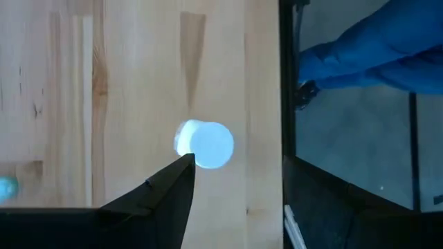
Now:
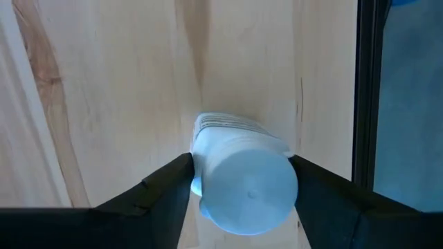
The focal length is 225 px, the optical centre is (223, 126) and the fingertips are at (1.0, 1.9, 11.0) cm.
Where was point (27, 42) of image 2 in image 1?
[94, 70]
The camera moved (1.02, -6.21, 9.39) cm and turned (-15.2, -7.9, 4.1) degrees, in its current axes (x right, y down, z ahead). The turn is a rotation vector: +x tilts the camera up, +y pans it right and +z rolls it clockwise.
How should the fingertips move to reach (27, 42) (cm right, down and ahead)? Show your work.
Same point in image 1: (94, 70)
Lens distortion: small
Corrected for the turn = (94, 70) rotated by (15.2, 7.9, -4.1) degrees = (116, 16)
Parallax in x = 116 - 27 = 89 px
Pixels from centre = 116 - 223 = -107 px
Depth = (focal length * move right - pixels from centre * move ahead) / parallax = (225 * 1.02 - (-107) * 9.39) / 89 = (229.5 - (-1004.73)) / 89 = 1234.23 / 89 = 13.9 cm
Right of the camera ~ -12.3 cm
Down from the camera ~ -5.2 cm
Offset = (right, down, depth) - fingertips = (-12.3, -5.2, 13.9) - (1.0, 1.9, 11.0) = (-13.3, -7.1, 2.9) cm
Between the fingers? no
